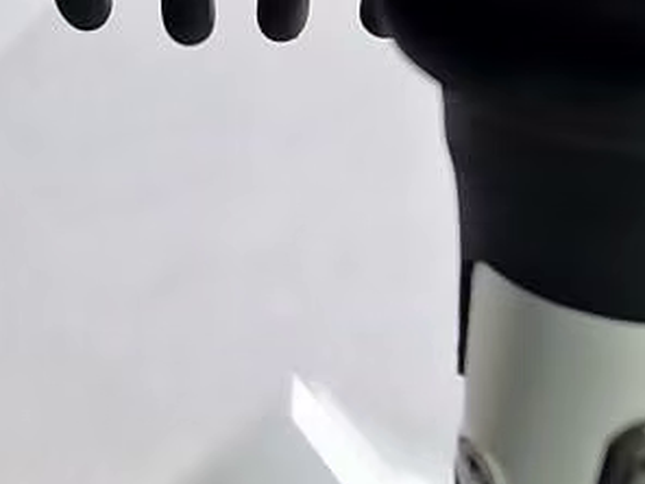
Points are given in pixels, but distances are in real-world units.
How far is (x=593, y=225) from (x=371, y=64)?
0.923 m

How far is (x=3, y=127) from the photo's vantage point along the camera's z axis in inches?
43.83

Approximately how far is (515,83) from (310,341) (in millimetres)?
788

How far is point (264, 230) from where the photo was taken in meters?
0.904

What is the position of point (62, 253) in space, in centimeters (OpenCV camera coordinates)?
(-38.5, 1.7, 98.5)

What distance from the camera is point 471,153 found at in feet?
0.231

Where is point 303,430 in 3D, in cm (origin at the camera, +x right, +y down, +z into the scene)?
(-0.8, 7.6, 28.5)

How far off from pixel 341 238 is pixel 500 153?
0.805 meters

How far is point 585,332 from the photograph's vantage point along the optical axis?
0.235 ft

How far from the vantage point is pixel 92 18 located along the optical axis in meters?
0.175

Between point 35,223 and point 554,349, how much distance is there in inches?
41.52

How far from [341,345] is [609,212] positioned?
77.0 cm

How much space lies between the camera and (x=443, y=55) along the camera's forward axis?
0.062 meters

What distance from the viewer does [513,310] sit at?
0.249ft

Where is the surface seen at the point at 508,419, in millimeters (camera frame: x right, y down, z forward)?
(21, 20, 83)

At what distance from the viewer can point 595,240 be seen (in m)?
0.065

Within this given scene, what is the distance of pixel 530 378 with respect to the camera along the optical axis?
0.258 feet
